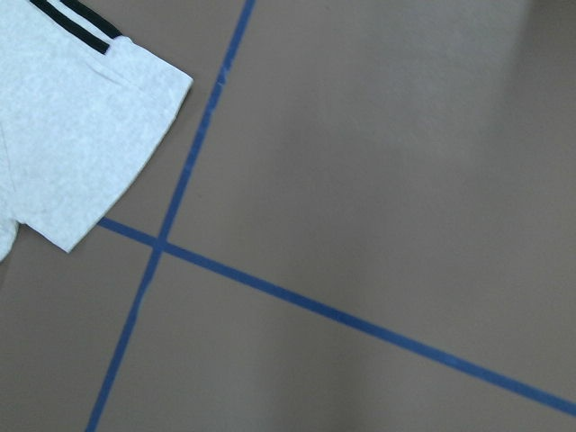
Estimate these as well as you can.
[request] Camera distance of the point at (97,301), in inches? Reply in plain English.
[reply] The point at (97,301) is at a depth of 16.0in.
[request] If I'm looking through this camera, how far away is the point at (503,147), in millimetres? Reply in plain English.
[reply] From where the picture was taken, the point at (503,147) is about 363mm away.
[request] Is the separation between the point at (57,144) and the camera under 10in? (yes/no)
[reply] No.
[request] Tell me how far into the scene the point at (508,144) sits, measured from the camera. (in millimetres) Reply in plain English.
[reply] Measured from the camera, the point at (508,144) is 362mm away.
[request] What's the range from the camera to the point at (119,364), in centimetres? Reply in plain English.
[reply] The distance between the lens and the point at (119,364) is 39.7cm.
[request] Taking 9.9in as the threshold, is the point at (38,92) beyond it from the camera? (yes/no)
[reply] Yes.
